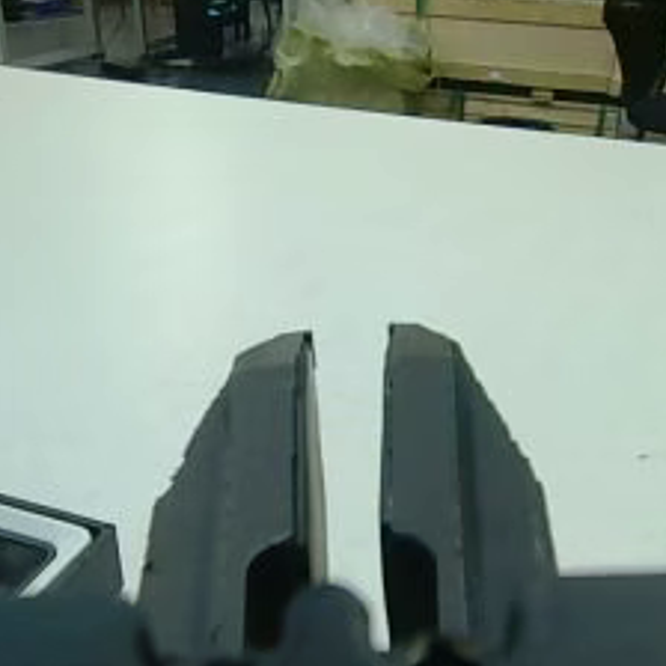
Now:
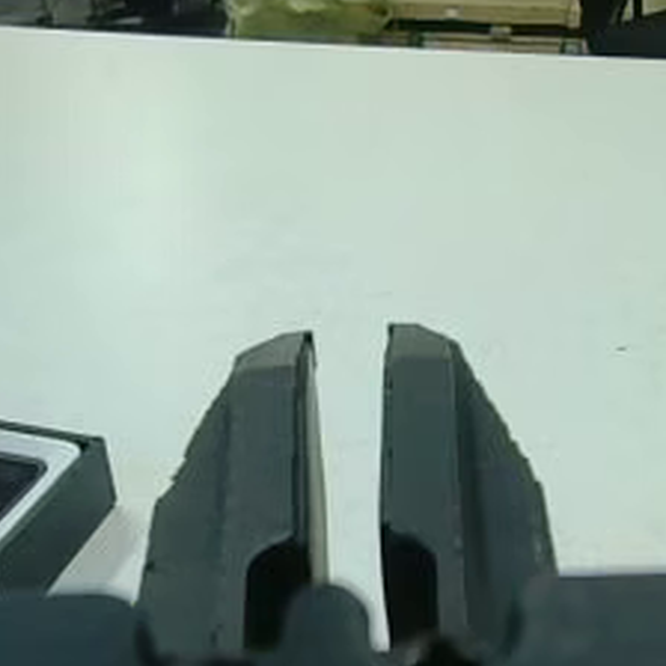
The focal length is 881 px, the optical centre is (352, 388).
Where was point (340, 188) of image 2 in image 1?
[371, 264]
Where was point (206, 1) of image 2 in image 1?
[256, 48]
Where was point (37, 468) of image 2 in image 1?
[46, 552]
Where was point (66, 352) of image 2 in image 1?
[87, 420]
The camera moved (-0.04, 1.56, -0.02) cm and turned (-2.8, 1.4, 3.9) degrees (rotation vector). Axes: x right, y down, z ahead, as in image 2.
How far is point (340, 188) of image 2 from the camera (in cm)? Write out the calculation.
Match in image 1: (371, 264)
Lens distortion: small
With the camera's turn undone = (371, 264) rotated by (2.8, -1.4, -3.9) degrees = (340, 220)
Parallax in y = 220 - 188 = 32 px
Pixels from centre = 220 - 388 = -168 px
Depth = (focal length · move down - pixels from centre · move ahead) / parallax = (881 · 1.56 - (-168) · (-0.02)) / 32 = (1374.36 - 3.36) / 32 = 1371 / 32 = 42.8 cm
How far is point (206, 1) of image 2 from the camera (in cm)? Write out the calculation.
Match in image 1: (256, 48)
Lens distortion: small
With the camera's turn undone = (256, 48) rotated by (2.8, -1.4, -3.9) degrees = (207, 5)
Parallax in y = 5 - 1 = 4 px, too small to triangulate
Estimated depth ≈ 394.0 cm
